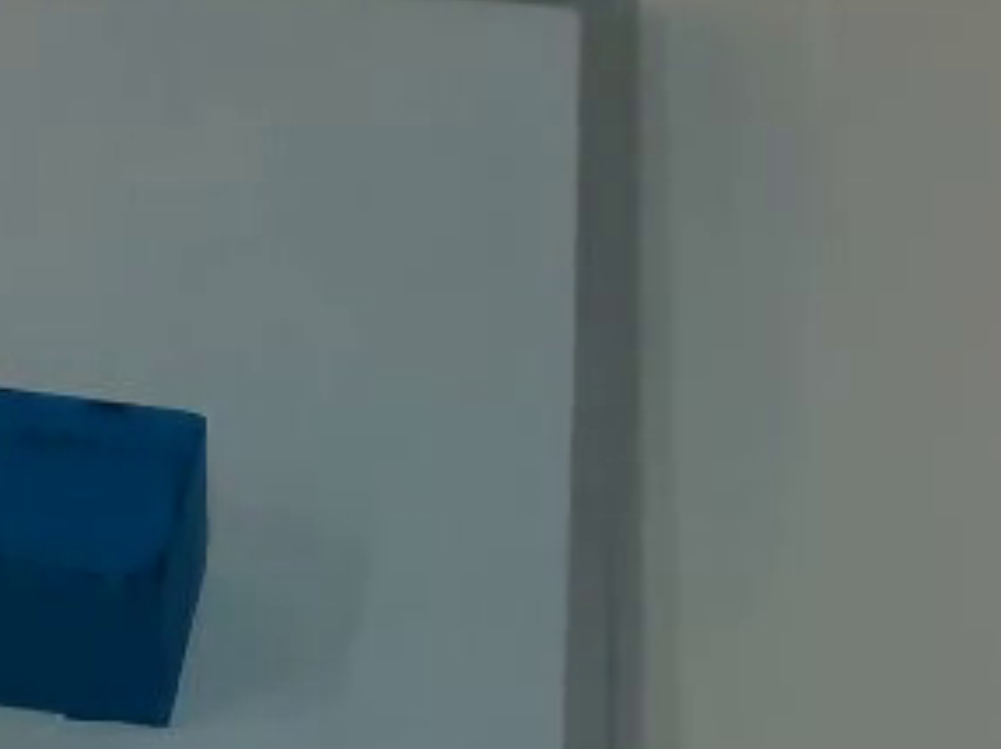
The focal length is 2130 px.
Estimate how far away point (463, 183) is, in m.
0.565
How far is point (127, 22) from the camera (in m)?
0.609
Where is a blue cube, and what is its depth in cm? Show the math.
Location: (64, 551)
Opposite edges: (44, 709), (86, 400)
Size in pixels = sqrt((86 - 44)**2 + (709 - 400)**2) = 312 px
True size ~ 6.6 cm
Distance from the camera = focal length * true size / size in pixels = 2130 * 6.6 / 312 = 45.1 cm
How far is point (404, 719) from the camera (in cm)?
45.4
